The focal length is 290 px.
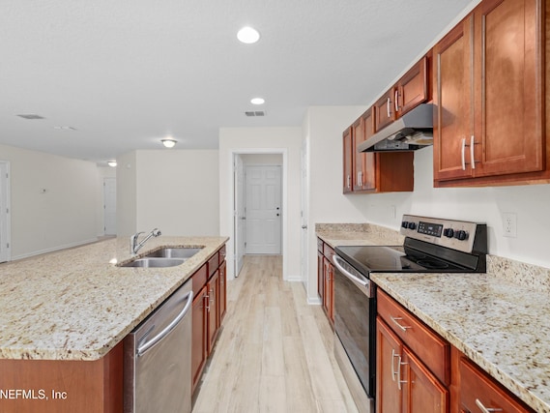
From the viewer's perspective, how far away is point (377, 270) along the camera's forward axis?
155cm

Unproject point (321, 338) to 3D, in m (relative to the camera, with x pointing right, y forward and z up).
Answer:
(0.43, 2.70, -1.23)

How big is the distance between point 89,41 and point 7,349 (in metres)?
2.15

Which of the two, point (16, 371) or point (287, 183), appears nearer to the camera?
point (16, 371)

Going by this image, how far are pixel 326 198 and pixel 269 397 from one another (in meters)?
2.24

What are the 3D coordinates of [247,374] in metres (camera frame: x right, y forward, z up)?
(-0.20, 2.13, -1.24)

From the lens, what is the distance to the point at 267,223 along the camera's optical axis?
22.1ft

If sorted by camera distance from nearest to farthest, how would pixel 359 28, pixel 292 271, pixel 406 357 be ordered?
1. pixel 406 357
2. pixel 359 28
3. pixel 292 271

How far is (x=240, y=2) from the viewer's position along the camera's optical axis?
5.55 feet

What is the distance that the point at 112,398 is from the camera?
2.79 ft

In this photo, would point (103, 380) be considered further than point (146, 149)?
No

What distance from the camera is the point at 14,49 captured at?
219 cm

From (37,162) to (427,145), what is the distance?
809cm

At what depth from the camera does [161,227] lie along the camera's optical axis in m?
6.87

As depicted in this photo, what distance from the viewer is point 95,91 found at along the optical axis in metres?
3.05

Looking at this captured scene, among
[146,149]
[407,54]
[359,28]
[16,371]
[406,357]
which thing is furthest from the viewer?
[146,149]

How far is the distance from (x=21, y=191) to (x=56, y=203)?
1016 mm

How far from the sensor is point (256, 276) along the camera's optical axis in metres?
4.89

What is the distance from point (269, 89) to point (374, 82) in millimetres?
1062

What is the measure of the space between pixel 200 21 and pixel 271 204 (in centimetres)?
497

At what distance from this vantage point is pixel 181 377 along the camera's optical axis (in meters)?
1.38

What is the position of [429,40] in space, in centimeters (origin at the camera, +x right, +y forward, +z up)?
(112, 211, 121)

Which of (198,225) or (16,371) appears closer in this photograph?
(16,371)
